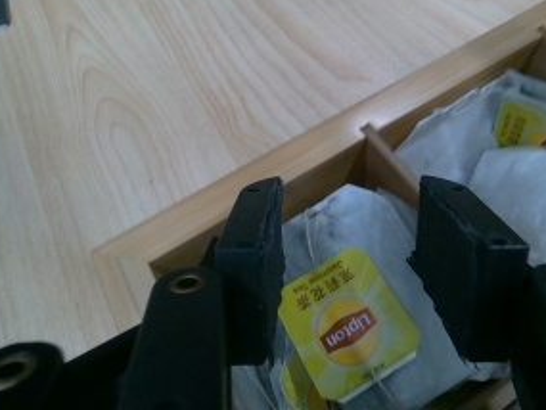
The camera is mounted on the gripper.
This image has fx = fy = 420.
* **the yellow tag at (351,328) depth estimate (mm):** 101
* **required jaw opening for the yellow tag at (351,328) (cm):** 3
